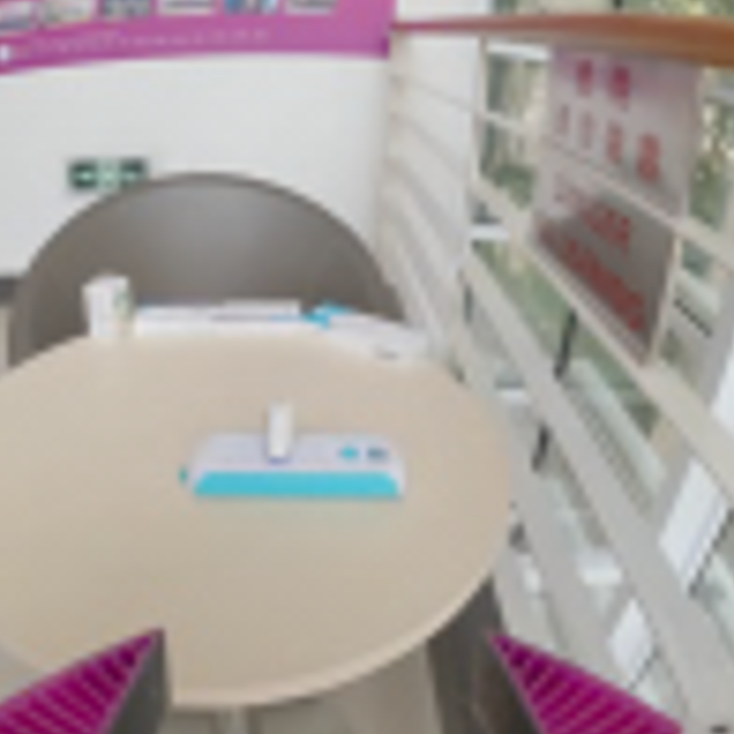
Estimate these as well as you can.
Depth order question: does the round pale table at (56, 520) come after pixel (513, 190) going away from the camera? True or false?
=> False
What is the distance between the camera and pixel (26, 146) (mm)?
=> 2370 mm
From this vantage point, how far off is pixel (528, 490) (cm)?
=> 100.4 cm
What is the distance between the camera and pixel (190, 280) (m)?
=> 1.425 m
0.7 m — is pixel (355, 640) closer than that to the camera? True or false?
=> True
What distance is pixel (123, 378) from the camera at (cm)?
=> 73.8 cm
